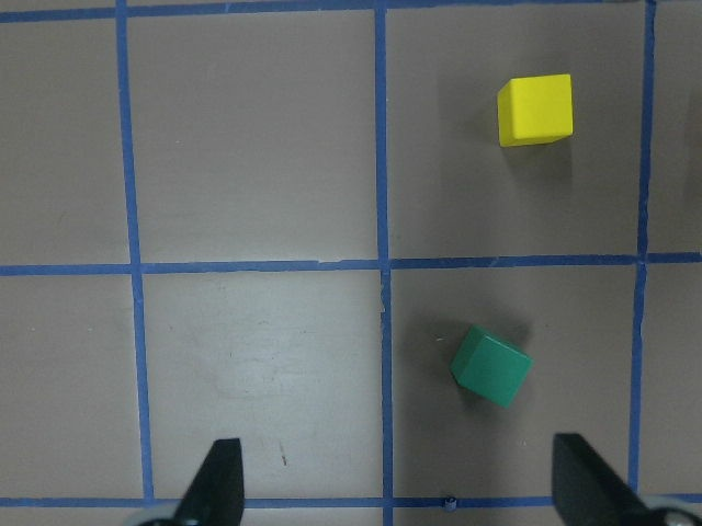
the yellow block @ (535,110) observed depth (m):
0.416
d(the green block @ (489,366), the yellow block @ (535,110)) (m):
0.217
sensor-to-pixel (426,368) distance (m):
0.486
